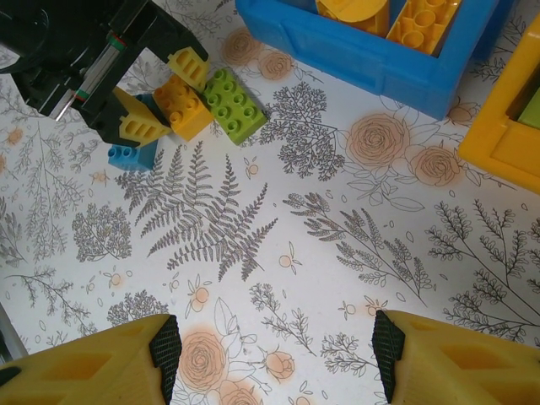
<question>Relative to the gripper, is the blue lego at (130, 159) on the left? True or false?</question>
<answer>True</answer>
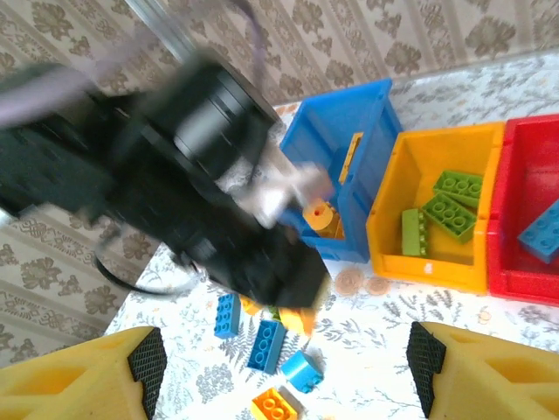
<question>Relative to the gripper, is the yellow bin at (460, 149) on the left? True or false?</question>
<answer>False</answer>
